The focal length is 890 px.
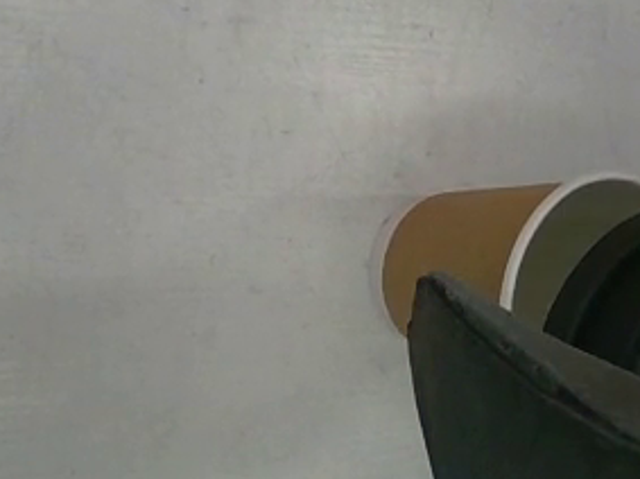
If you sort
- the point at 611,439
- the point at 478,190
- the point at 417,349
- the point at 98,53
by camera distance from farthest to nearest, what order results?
the point at 478,190, the point at 98,53, the point at 417,349, the point at 611,439

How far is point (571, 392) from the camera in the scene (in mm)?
96

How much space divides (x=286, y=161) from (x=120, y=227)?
71 mm

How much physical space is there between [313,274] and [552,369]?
0.835 feet

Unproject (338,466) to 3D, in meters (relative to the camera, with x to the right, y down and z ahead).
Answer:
(0.006, 0.092, 0.371)

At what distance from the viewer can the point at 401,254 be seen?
0.36 m

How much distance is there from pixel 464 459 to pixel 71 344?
8.33 inches

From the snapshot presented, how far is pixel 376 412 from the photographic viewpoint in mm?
378

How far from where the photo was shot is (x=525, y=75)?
0.40 meters

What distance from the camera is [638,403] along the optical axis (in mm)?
95

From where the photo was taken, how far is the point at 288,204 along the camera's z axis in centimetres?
34.6

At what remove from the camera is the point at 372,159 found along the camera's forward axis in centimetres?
36.4

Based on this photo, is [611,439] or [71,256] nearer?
[611,439]

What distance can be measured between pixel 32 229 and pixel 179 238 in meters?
0.06

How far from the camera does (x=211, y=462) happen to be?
340 mm

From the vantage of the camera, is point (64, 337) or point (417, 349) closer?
point (417, 349)

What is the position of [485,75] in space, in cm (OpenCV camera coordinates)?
(7.0, -7.1, 39.0)
